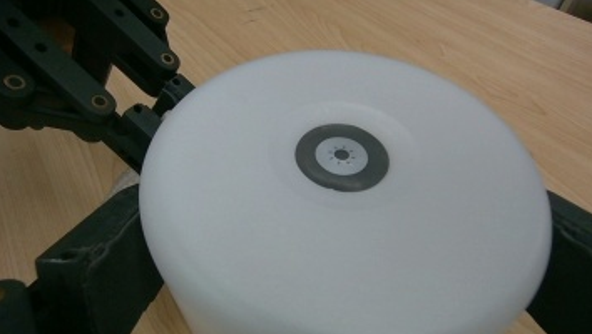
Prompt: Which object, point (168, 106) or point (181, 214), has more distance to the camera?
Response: point (168, 106)

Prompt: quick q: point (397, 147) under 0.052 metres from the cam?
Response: no

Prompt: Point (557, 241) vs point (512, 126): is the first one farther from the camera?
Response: no

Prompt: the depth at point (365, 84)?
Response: 0.084 metres

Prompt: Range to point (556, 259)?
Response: 0.069 metres

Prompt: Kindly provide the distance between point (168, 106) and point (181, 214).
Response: 0.090 metres

